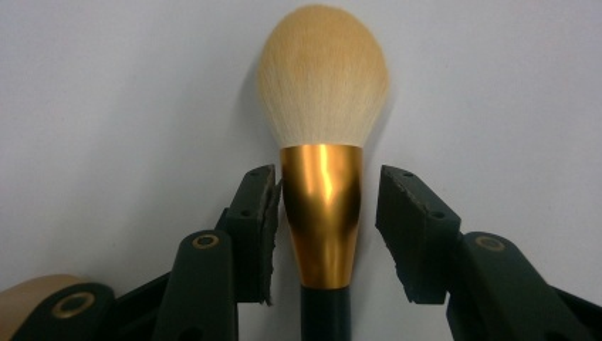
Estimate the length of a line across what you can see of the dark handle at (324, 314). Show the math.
True size ≈ 1.6 cm
Endpoints: (301, 314), (349, 314)
Size in pixels = 349 - 301 = 48 px
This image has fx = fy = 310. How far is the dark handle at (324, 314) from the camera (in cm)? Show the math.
Distance from the camera = focal length × true size / size in pixels = 310 × 1.6 / 48 = 10.3 cm
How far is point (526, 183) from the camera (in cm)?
12.0
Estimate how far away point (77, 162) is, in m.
0.130
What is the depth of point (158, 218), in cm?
12.5
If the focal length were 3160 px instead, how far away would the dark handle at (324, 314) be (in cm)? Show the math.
Distance from the camera = focal length × true size / size in pixels = 3160 × 1.6 / 48 = 105.3 cm
